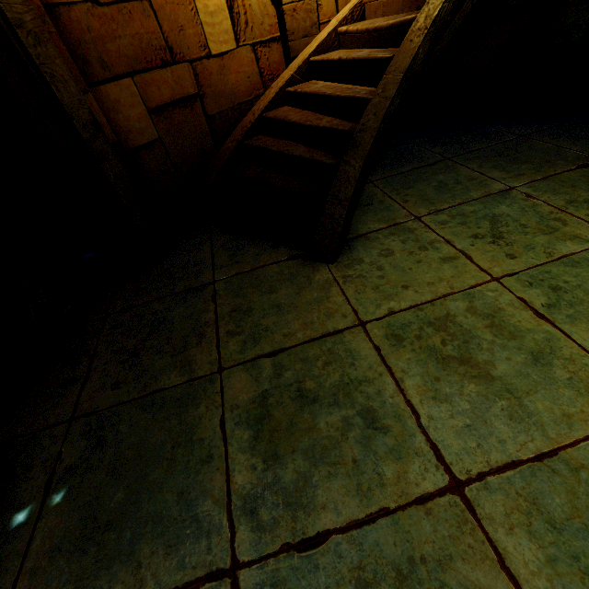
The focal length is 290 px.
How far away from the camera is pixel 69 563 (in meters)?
1.50

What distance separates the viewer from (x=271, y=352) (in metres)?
2.23

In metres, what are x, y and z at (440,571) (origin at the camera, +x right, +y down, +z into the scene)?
(0.61, 1.16, 1.23)

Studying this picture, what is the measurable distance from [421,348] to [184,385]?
1.70m

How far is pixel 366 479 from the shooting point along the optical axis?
4.97ft

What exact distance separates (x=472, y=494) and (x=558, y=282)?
67.5 inches

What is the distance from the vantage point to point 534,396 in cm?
165

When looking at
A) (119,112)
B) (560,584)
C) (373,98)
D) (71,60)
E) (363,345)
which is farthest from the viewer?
(119,112)

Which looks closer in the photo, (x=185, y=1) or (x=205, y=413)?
(x=205, y=413)

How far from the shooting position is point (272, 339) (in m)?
2.32

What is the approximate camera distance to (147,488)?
1693 mm

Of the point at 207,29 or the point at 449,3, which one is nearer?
the point at 449,3

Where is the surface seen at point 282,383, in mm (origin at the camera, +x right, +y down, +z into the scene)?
(-79, 608, 2016)

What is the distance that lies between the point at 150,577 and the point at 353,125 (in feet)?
11.9

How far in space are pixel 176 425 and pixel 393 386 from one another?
1.43 m

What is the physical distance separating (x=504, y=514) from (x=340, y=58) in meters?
4.19

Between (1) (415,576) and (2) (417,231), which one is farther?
(2) (417,231)

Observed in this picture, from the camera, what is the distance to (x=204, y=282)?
120 inches

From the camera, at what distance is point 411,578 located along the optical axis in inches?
48.4

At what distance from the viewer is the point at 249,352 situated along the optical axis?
2.26 m

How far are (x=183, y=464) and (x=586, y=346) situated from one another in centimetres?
254

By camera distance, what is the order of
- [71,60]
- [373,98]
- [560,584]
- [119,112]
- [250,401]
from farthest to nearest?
[119,112] > [71,60] > [373,98] > [250,401] > [560,584]

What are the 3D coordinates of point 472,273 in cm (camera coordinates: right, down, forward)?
(146, -17, 241)
